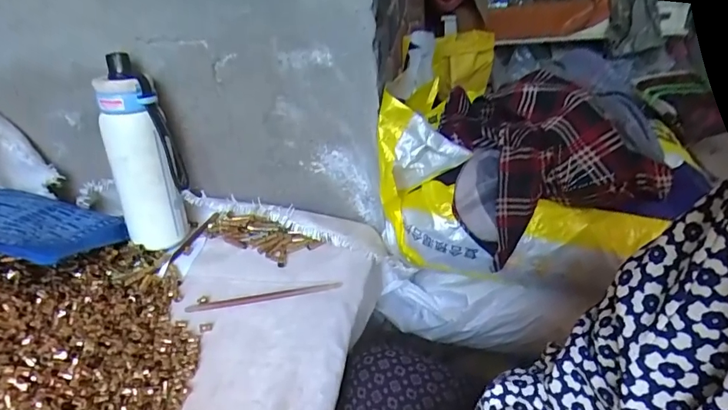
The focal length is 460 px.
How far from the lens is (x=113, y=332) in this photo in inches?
17.96

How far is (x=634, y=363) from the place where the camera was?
0.255 meters

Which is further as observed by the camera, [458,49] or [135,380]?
[458,49]

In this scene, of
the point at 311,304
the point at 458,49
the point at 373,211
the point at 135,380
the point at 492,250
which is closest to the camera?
the point at 135,380

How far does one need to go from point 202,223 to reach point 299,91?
9.88 inches

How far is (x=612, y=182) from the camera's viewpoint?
1.673 feet

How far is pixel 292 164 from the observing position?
60.7 cm

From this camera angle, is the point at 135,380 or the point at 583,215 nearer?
the point at 135,380

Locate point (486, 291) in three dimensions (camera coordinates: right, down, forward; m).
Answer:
(0.171, 0.121, 0.638)

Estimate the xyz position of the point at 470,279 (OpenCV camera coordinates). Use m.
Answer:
(0.153, 0.106, 0.653)

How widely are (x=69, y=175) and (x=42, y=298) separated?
0.840 ft

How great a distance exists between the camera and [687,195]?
56.6 cm

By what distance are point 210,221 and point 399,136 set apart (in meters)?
0.294

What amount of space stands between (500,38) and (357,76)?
5.380ft

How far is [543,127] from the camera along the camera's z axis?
0.537 meters

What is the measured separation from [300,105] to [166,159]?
0.170 metres

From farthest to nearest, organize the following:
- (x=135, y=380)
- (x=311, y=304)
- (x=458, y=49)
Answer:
(x=458, y=49)
(x=311, y=304)
(x=135, y=380)

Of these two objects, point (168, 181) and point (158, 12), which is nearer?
point (158, 12)

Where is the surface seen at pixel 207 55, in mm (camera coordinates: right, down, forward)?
(-167, -160, 487)

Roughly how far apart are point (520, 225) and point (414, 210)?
0.492 ft

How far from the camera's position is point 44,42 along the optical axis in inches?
19.77

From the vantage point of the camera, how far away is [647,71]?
70.42 inches

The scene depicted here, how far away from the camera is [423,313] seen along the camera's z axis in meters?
0.666
